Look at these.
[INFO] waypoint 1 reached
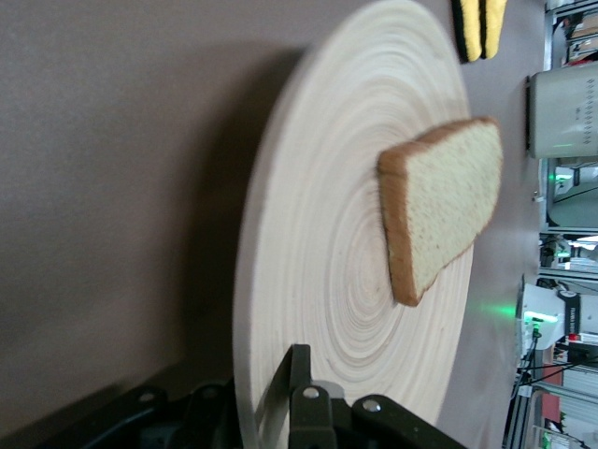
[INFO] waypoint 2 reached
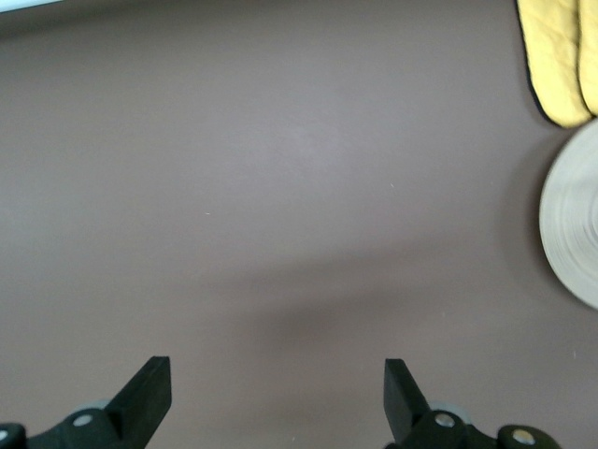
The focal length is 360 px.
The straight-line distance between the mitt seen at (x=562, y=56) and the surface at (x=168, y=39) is 55.2 cm.
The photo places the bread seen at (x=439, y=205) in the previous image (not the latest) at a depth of 25.6 cm.
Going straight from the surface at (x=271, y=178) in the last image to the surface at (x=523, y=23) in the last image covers 41.1 cm.
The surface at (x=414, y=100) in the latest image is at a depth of 52.1 cm.
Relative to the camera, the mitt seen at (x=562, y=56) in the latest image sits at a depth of 48.9 cm.
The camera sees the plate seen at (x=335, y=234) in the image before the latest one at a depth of 19.5 cm.
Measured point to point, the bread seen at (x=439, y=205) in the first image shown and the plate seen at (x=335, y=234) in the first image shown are 10.2 cm apart.
